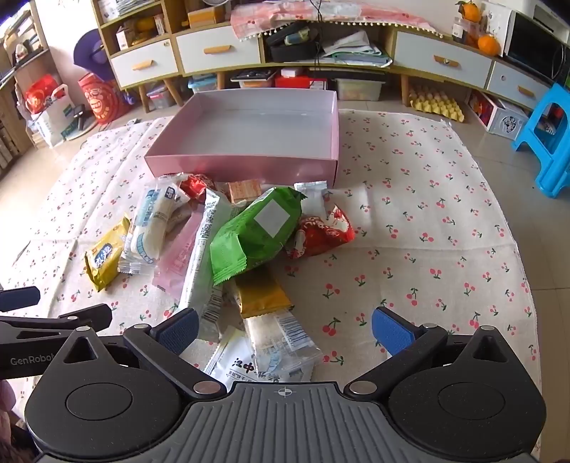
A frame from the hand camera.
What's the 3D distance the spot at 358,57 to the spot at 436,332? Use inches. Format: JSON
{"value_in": 41.9}
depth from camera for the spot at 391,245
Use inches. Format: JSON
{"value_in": 10.0}
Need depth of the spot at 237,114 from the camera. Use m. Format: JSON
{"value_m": 0.407}
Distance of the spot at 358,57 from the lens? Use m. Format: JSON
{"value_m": 0.804}
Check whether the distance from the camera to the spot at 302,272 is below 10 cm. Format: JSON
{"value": false}
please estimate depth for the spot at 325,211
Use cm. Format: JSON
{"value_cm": 27.0}
